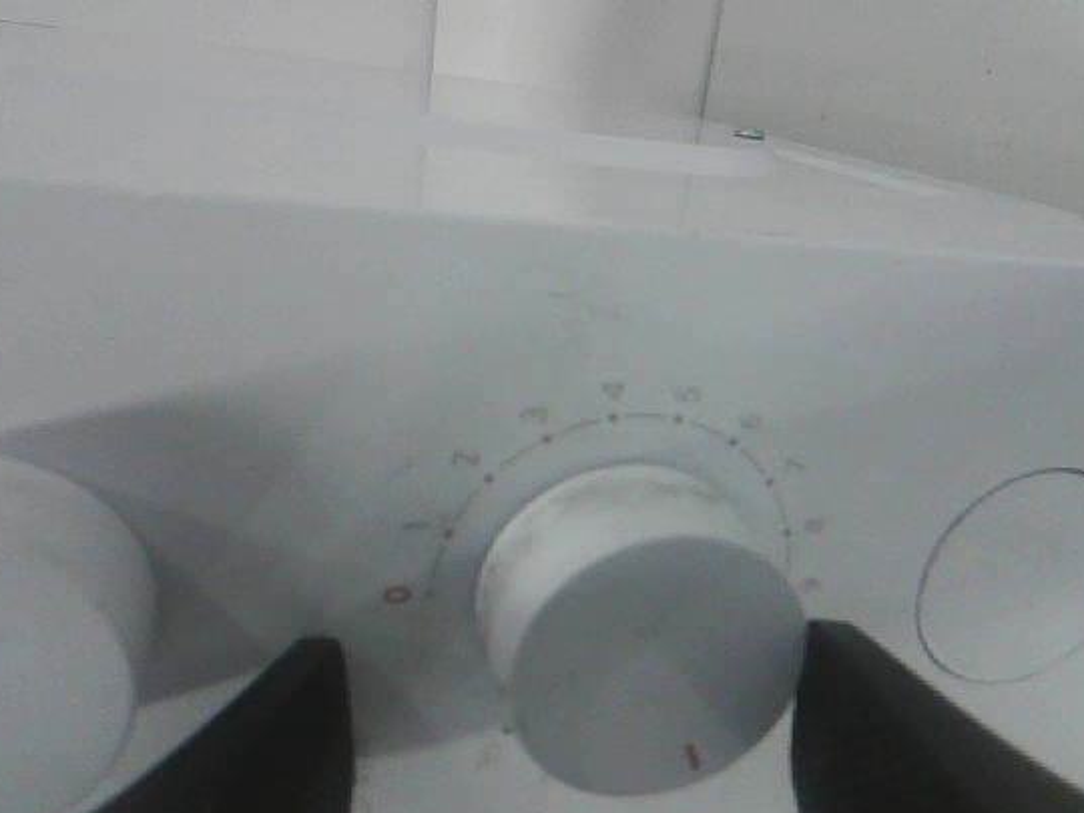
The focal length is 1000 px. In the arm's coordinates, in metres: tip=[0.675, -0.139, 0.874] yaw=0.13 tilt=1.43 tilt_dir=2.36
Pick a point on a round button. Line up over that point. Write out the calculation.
Round button: pixel (1024, 573)
Spot straight below the gripper: (621, 712)
Error right in the picture ≈ 0.004 m
Error up in the picture ≈ 0.024 m
Picture right, in the arm's axes = (cos(yaw), sin(yaw)) = (cos(0.13), sin(0.13)) = (0.992, 0.130)
Picture up, in the arm's axes = (-sin(yaw), cos(yaw)) = (-0.130, 0.992)
Move = error right × picture right + error up × picture up = 0.004 × (0.992, 0.130) + 0.024 × (-0.130, 0.992) = (0.001, 0.024) m
Target = tip + move = (0.675, -0.139) + (0.001, 0.024) = (0.676, -0.115) m
Distance to move = √(0.001² + 0.024²) = 0.024 m
Lined up before the move (within 0.02 m)? 0.024 ≥ 0.02, so no
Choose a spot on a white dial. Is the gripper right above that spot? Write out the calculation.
White dial: pixel (639, 651)
Spot straight below the gripper: (621, 712)
Error right in the picture ≈ 0.013 m
Error up in the picture ≈ 0.003 m
Picture right, in the arm's axes = (cos(yaw), sin(yaw)) = (cos(0.13), sin(0.13)) = (0.992, 0.130)
Picture up, in the arm's axes = (-sin(yaw), cos(yaw)) = (-0.130, 0.992)
Move = error right × picture right + error up × picture up = 0.013 × (0.992, 0.130) + 0.003 × (-0.130, 0.992) = (0.013, 0.005) m
Target = tip + move = (0.675, -0.139) + (0.013, 0.005) = (0.688, -0.134) m
Distance to move = √(0.013² + 0.005²) = 0.014 m
Lined up (within 0.02 m)? 0.014 < 0.02, so yes
